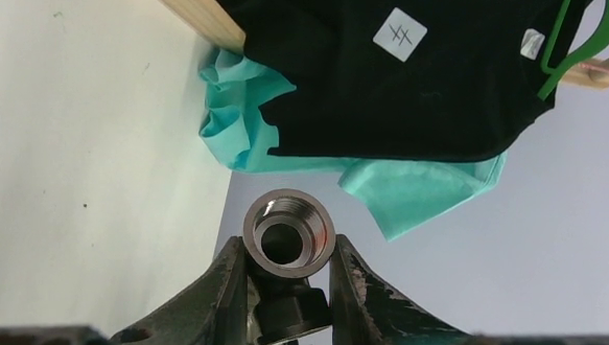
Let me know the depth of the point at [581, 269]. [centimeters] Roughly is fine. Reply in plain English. The point at [581, 269] lies at roughly 77 cm from the camera.
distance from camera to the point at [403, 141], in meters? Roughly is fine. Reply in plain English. Along the camera's viewing axis, the point at [403, 141] is 0.58 m out.
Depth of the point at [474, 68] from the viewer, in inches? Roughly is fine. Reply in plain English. The range from the camera to the point at [474, 68] is 22 in.
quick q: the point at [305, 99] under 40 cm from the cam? nope
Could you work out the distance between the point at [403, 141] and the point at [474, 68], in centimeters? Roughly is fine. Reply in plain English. The point at [403, 141] and the point at [474, 68] are 12 cm apart.
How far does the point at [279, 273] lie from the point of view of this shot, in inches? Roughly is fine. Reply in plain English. The camera is separated from the point at [279, 273] by 5 in.
